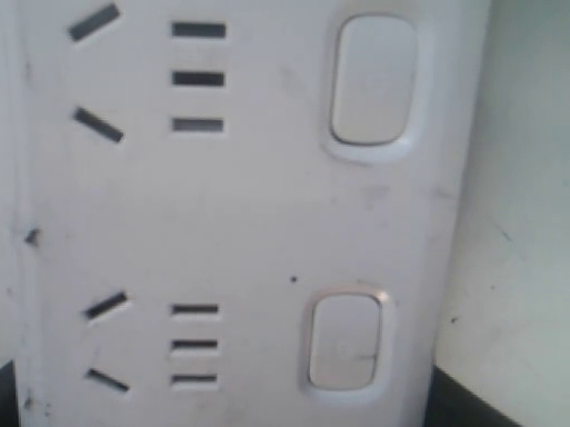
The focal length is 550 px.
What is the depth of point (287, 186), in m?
0.075
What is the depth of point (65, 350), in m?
0.082
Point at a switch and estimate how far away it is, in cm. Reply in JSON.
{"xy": [376, 71], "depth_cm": 7.1}
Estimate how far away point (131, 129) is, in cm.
7.3
